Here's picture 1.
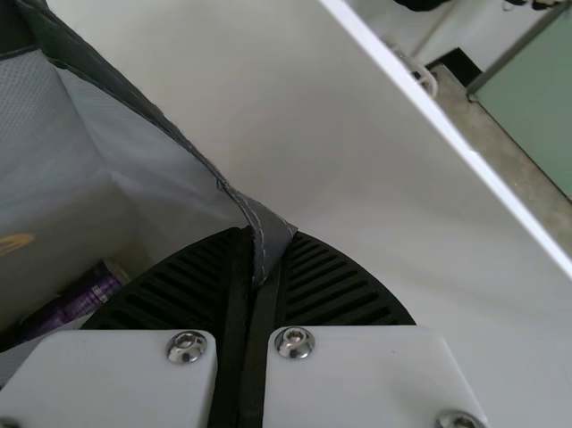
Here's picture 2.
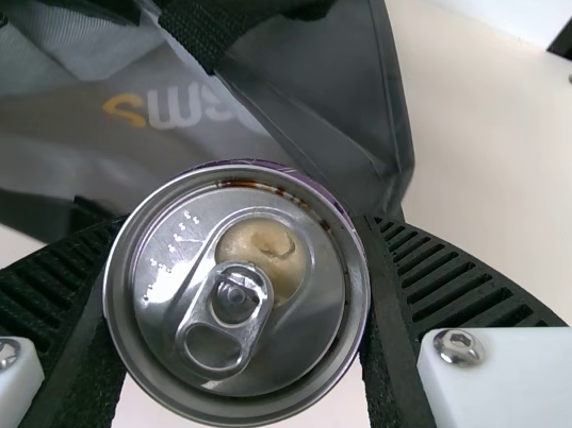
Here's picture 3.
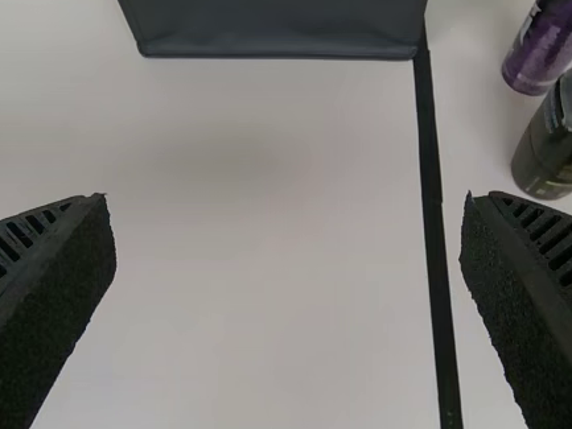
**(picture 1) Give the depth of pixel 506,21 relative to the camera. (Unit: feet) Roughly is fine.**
approximately 5 feet

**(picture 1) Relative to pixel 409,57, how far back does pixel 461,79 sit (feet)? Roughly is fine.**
approximately 1 foot

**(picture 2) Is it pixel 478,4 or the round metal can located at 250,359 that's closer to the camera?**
the round metal can located at 250,359

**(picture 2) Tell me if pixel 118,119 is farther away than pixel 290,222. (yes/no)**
yes

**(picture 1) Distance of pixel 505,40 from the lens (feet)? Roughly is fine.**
approximately 5 feet

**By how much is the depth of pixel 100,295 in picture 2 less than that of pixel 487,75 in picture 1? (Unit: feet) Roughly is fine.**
5 feet

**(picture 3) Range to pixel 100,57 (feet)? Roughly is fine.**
approximately 2 feet

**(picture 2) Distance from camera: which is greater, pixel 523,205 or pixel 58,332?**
pixel 523,205

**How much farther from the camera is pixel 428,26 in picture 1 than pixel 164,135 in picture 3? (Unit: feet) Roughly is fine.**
3 feet

